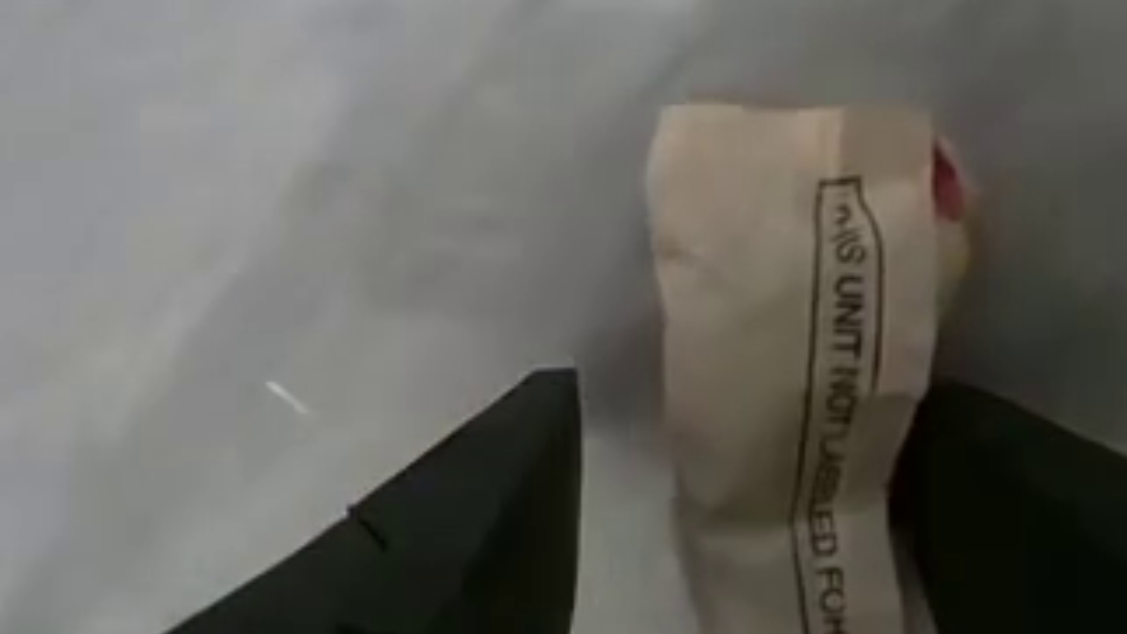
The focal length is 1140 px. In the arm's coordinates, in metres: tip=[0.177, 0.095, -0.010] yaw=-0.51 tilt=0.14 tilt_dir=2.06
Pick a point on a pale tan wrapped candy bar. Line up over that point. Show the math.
Pale tan wrapped candy bar: at (785, 443)
Spot straight below the gripper: (744, 441)
Offset right in the image: about 0.004 m
Offset up in the image: about 0.006 m
Image right, in the arm's axes = (cos(yaw), sin(yaw)) = (cos(-0.51), sin(-0.51)) = (0.873, -0.488)
Image up, in the arm's axes = (-sin(yaw), cos(yaw)) = (0.488, 0.873)
Move = offset right * image right + offset up * image up = 0.004 * (0.873, -0.488) + 0.006 * (0.488, 0.873) = (0.006, 0.003) m
Target = tip + move = (0.177, 0.095) + (0.006, 0.003) = (0.183, 0.098) m
Length of the move = sqrt(0.006^2 + 0.003^2) = 0.007 m
Lined up to begin with (within 0.02 m)? 0.007 < 0.02, so yes
